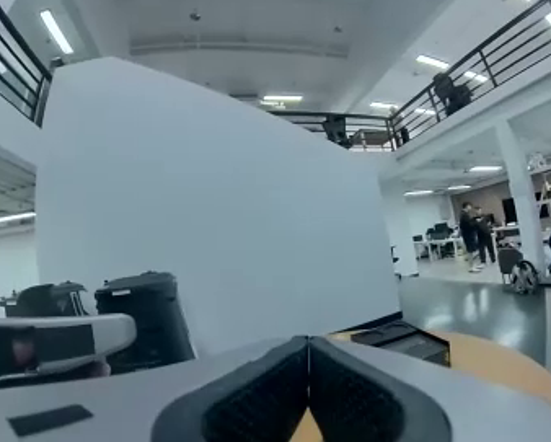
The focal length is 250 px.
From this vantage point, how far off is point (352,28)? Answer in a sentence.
Seen from the camera, point (352,28) lies at a depth of 12.1ft.
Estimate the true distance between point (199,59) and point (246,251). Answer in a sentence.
The estimated distance from point (246,251) to point (199,59) is 13.8ft.
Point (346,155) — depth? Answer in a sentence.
The estimated depth of point (346,155) from the camera is 8.5ft.
